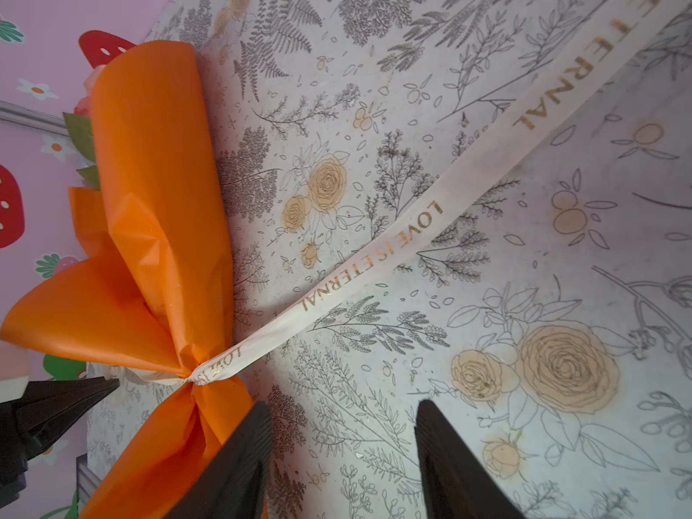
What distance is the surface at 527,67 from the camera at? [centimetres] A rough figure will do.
Estimated at 15 cm.
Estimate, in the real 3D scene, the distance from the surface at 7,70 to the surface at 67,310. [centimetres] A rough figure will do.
Just about 64 cm.
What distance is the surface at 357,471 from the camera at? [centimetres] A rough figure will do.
Estimated at 21 cm.
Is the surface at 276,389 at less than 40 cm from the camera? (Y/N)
Y
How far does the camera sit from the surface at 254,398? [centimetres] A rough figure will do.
About 28 cm from the camera.
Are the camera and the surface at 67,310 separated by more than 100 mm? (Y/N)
Y
